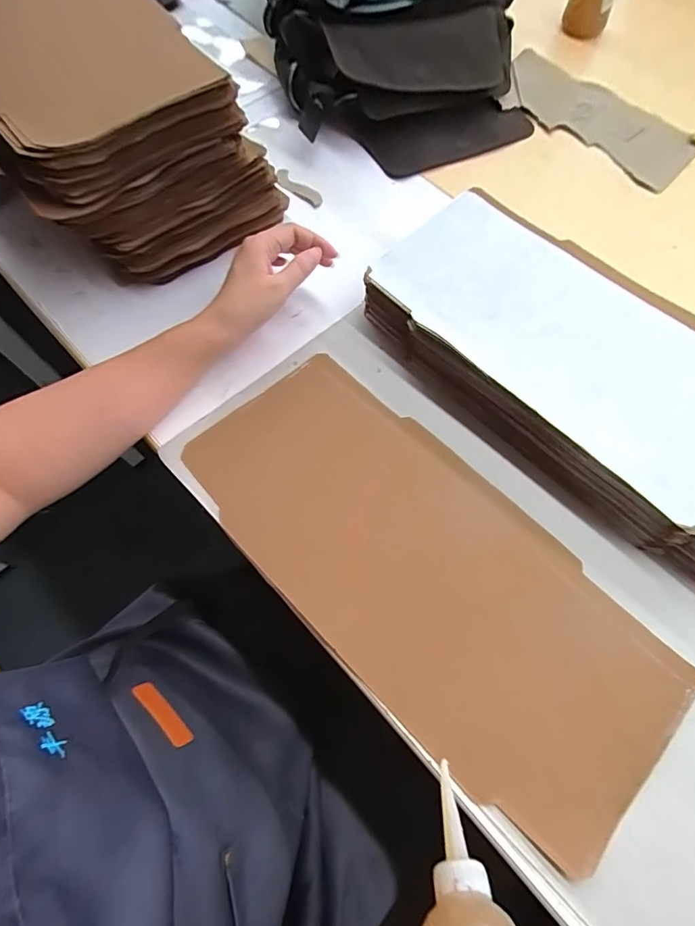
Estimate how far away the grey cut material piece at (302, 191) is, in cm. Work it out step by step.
Opposite edges: (276, 173), (322, 204)
Real size ≈ 6.8 cm
Size in the image = √((322 - 276)² + (204 - 173)²) = 55 px
Focal length ≈ 430 px
Distance from the camera = focal length · real size / size in the image = 430 · 6.8 / 55 = 53.2 cm
